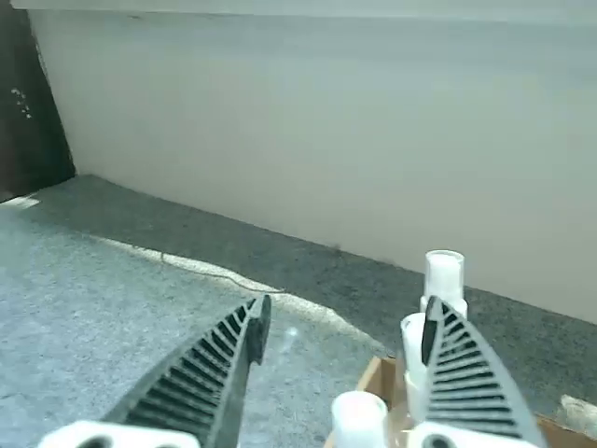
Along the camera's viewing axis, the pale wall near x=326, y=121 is 41.4 cm out.
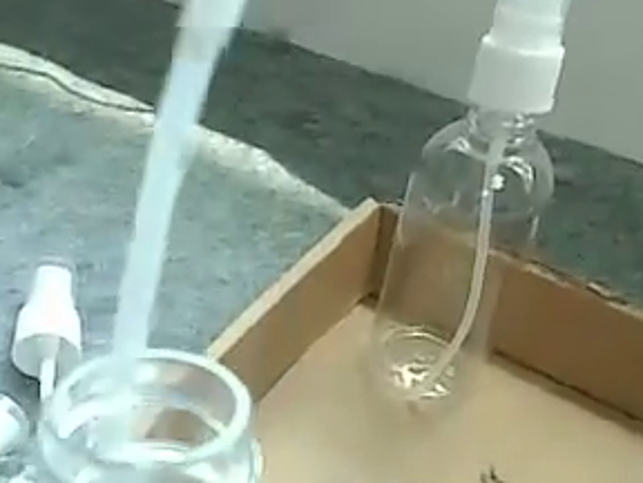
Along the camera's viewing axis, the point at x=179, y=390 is 9.7 cm out.
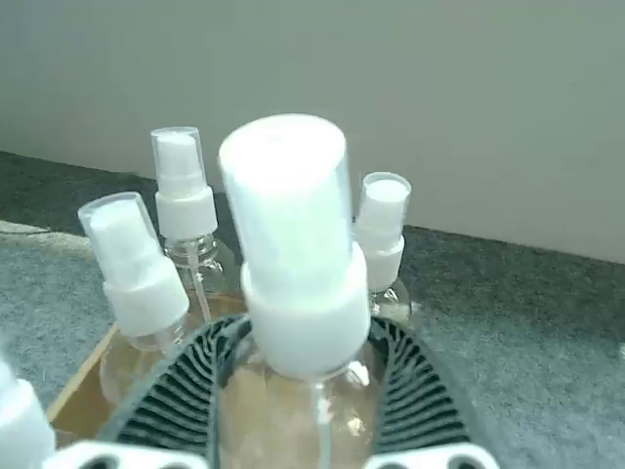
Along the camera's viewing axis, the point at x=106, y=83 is 36.6 cm out.
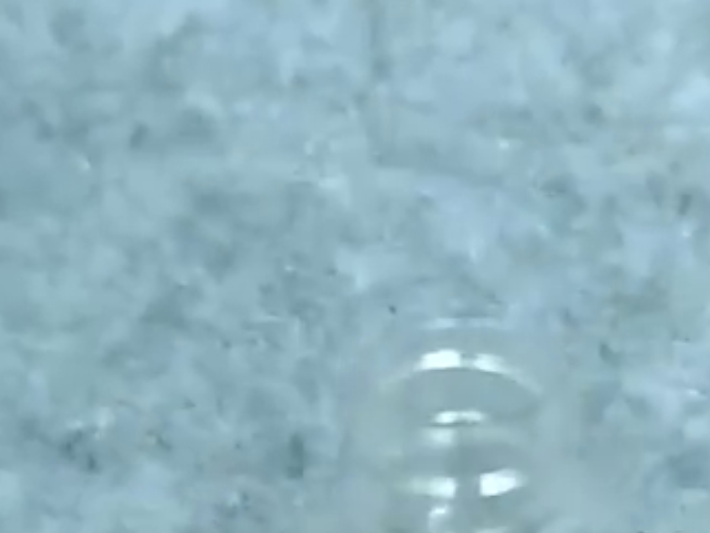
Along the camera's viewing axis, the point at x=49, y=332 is 12.9 cm out.
